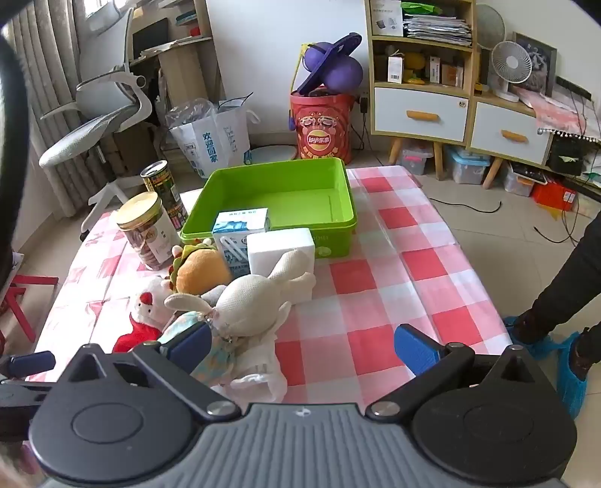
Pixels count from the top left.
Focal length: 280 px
**Question:** How far off is the surface at [254, 130] from the surface at [327, 205]?
**Answer:** About 117.0 cm apart.

**Question:** Would you say the surface at [107, 286] or the surface at [517, 123] is farther from the camera?
**Answer:** The surface at [517, 123] is more distant.

**Question:** Depth estimate for the surface at [327, 205], please.
**Answer:** That's 50.5 cm.

**Question:** Camera-to-surface at [389, 98] range?
**Answer:** Approximately 88.9 cm.

**Question:** Need depth of the surface at [105, 243] from the camera.
**Answer:** It's 51.6 cm away.

**Question:** Between the surface at [254, 130] and the surface at [152, 148], which is at greater depth?
**Answer:** That's the surface at [152, 148].

